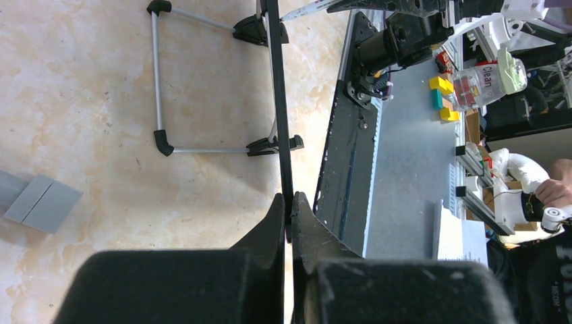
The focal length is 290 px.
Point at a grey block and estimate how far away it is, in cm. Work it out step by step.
Position in the image: (60, 198)
Opposite edges: (40, 199), (65, 217)
Apparent size = √((65 − 40)² + (217 − 199)²) = 31 px
Physical size ≈ 1.9 cm
Distance from the camera = focal length × physical size / apparent size = 290 × 1.9 / 31 = 17.8 cm
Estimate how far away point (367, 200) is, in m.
0.497
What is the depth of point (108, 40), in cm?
26.0
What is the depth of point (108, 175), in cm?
24.5
